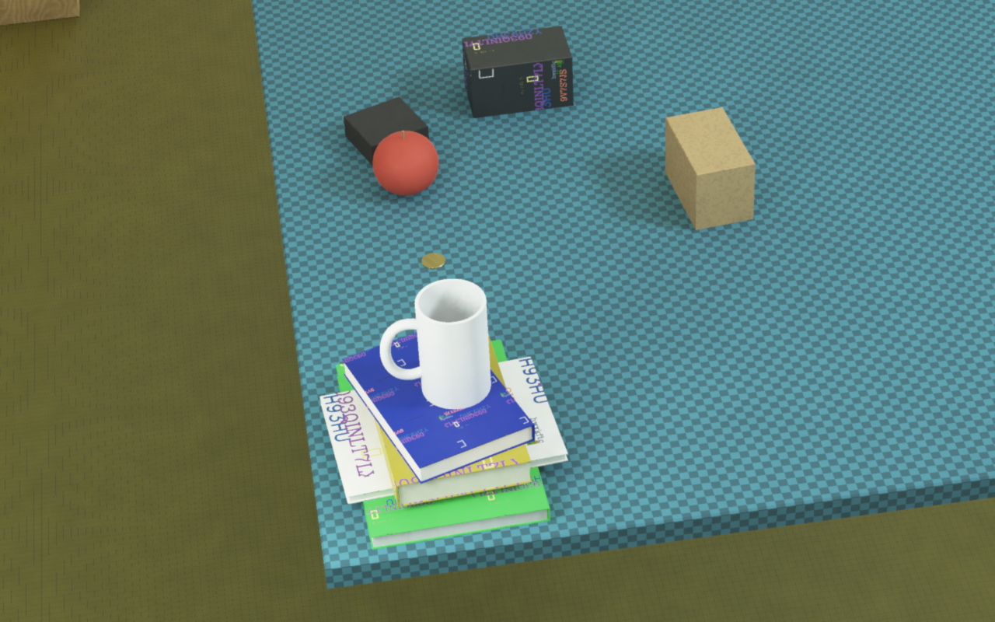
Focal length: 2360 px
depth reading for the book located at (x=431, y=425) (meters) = 2.2
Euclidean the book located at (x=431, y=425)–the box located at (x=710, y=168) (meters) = 0.5
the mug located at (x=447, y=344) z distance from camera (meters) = 2.2
